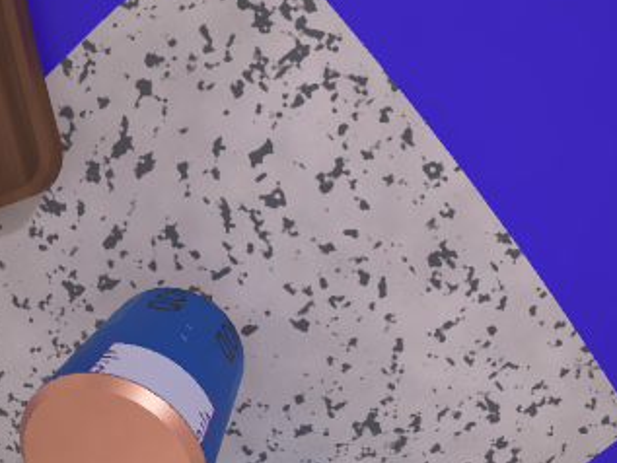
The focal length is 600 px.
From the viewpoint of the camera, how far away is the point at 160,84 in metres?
0.276

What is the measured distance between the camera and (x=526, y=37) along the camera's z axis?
0.870 ft

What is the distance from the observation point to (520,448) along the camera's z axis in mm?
308

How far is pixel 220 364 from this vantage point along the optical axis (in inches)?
9.91

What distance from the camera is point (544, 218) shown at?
28.2 centimetres

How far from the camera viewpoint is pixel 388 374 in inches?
11.86

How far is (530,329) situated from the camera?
294 millimetres
